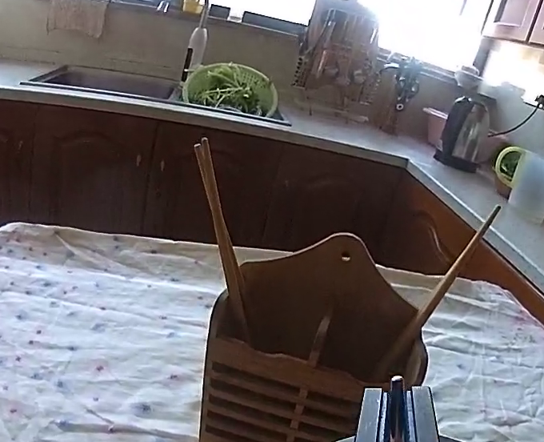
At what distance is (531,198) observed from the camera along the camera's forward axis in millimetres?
1109

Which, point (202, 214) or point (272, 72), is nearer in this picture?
point (202, 214)

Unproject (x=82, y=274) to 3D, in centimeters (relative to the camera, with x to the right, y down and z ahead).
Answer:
(-22.9, 5.7, 55.9)

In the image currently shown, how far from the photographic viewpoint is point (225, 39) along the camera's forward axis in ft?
5.670

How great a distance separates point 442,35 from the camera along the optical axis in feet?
6.460

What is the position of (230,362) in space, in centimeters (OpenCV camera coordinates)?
(-3.1, 9.3, 32.4)

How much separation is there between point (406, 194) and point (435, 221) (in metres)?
0.199

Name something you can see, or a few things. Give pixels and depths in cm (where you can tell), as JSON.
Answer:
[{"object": "kettle", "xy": [467, 131], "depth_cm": 143.8}, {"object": "sink", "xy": [111, 79]}, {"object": "wooden utensil holder", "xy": [303, 383], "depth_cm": 31.7}]

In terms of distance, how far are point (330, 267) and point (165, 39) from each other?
5.123 ft

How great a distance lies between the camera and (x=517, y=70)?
5.896 feet

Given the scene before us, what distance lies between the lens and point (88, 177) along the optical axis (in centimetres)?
131.0

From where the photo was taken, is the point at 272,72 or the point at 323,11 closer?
the point at 323,11

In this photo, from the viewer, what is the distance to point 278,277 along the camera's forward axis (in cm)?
36.4

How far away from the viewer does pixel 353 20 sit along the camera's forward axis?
5.190 feet

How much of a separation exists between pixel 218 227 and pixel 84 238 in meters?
0.357

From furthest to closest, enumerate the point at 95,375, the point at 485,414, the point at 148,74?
the point at 148,74
the point at 485,414
the point at 95,375

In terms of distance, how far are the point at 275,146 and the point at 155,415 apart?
103.0cm

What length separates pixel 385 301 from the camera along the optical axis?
13.94 inches
